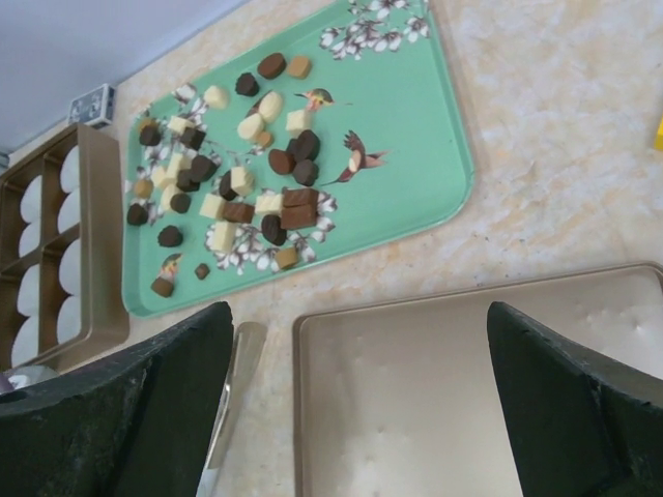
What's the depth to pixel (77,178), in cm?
~65.9cm
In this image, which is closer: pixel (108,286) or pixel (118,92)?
pixel (108,286)
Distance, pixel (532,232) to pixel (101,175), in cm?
~56.2cm
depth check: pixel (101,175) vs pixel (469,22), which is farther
pixel (101,175)
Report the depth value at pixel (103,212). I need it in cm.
~61.6cm
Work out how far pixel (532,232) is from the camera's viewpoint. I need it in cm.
~36.2cm
